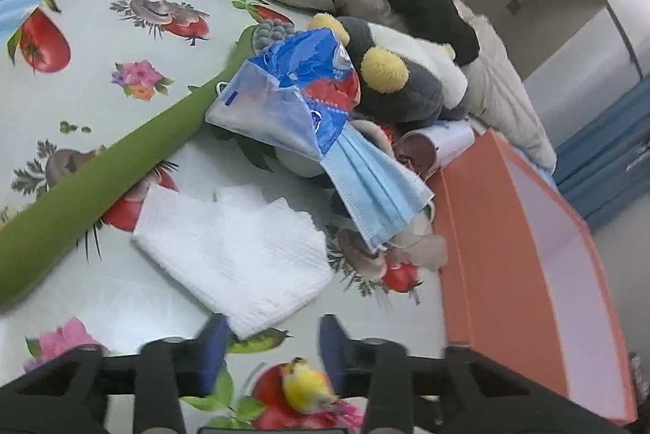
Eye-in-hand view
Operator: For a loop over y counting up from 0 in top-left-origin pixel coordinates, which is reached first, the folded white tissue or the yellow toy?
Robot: The folded white tissue
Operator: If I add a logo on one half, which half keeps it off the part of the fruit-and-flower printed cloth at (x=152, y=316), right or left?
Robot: Right
